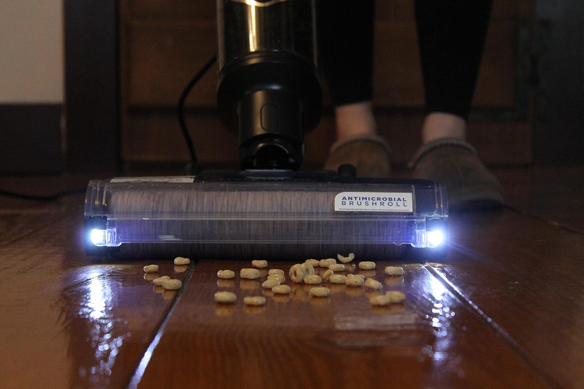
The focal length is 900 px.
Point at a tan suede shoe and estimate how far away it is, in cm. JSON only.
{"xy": [458, 174], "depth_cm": 97.9}
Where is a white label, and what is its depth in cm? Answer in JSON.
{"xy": [154, 180], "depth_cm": 74.1}
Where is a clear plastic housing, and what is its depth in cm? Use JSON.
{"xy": [260, 211], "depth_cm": 71.0}
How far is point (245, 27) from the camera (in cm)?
79.5
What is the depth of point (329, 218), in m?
0.709
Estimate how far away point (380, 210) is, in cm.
70.7
